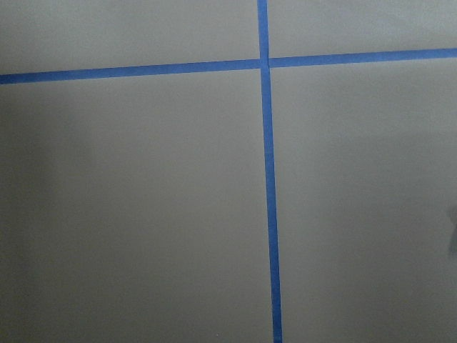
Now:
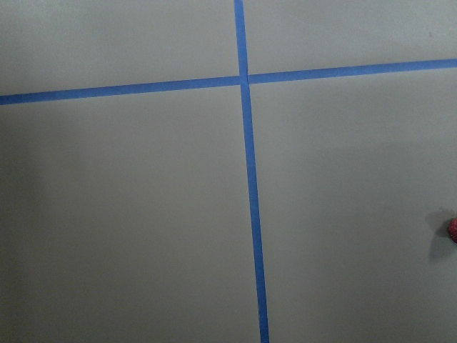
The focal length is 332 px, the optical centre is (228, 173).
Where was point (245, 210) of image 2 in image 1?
[261, 198]
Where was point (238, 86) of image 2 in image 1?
[258, 69]
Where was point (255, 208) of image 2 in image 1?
[272, 196]
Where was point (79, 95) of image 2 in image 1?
[94, 75]
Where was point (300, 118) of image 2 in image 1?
[322, 104]
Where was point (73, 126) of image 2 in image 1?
[88, 107]
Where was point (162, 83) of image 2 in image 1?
[179, 65]
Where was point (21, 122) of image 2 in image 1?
[34, 102]
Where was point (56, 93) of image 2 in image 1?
[70, 73]
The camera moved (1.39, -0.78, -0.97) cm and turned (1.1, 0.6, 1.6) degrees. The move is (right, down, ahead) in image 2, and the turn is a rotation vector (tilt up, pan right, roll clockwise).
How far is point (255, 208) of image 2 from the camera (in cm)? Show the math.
Match in image 1: (272, 196)
Lens distortion: small
With the camera's turn undone = (272, 196) rotated by (-1.1, -0.6, -1.6) degrees = (269, 201)
Shift in x = 269 - 255 = 14 px
Pixels from centre = 269 - 228 = 41 px
Depth = (focal length × move right - pixels from centre × move ahead) / shift = (332 × 1.39 - 41 × (-0.97)) / 14 = (461.48 - (-39.77)) / 14 = 501.25 / 14 = 35.8 cm
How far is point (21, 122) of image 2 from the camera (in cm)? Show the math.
Match in image 1: (34, 102)
Lens distortion: small
With the camera's turn undone = (34, 102) rotated by (-1.1, -0.6, -1.6) degrees = (28, 114)
Shift in y = 114 - 122 = -8 px, too small to triangulate
Depth ≈ 35.8 cm
